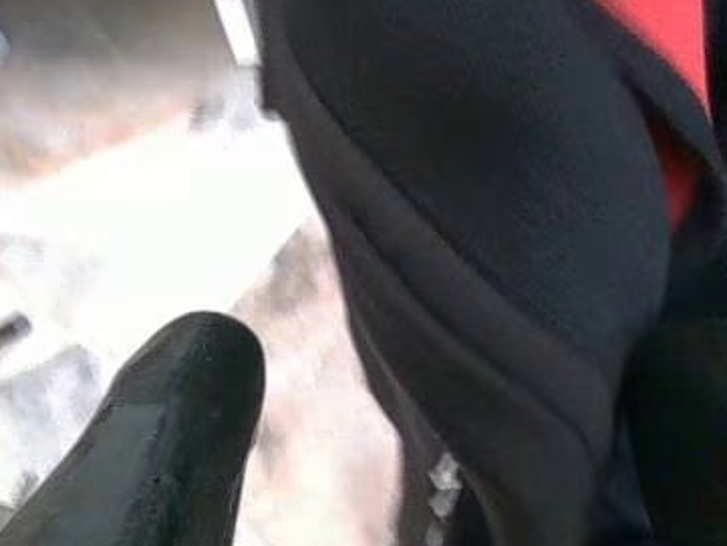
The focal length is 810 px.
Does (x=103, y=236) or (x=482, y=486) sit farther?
(x=103, y=236)

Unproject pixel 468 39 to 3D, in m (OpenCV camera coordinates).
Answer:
(0.010, -0.021, 0.076)

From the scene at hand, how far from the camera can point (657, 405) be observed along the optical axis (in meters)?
0.083

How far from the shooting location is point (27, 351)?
3.041ft

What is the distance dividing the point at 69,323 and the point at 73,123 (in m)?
0.302

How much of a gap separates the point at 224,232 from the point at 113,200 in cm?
15.5

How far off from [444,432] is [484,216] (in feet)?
0.089

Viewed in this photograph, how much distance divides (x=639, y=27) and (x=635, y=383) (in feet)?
0.120

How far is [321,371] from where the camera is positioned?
88.3 cm

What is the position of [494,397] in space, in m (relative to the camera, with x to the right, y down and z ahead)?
(0.014, 0.014, 0.086)

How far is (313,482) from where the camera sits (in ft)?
2.694

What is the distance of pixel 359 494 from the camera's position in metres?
0.809

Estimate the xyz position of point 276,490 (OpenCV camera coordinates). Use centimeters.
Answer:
(-8.8, 22.6, 82.2)

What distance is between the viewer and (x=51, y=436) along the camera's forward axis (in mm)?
875

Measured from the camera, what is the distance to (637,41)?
81 millimetres

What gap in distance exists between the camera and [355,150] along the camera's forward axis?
0.084m

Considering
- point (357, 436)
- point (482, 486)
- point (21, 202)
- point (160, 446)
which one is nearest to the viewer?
point (160, 446)

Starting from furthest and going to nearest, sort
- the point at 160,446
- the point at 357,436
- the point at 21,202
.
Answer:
the point at 21,202 > the point at 357,436 > the point at 160,446

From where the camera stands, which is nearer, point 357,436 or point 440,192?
point 440,192

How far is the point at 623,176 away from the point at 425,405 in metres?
0.033

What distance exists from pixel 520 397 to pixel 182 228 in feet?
3.088

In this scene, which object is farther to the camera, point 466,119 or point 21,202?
point 21,202

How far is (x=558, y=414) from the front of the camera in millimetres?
85
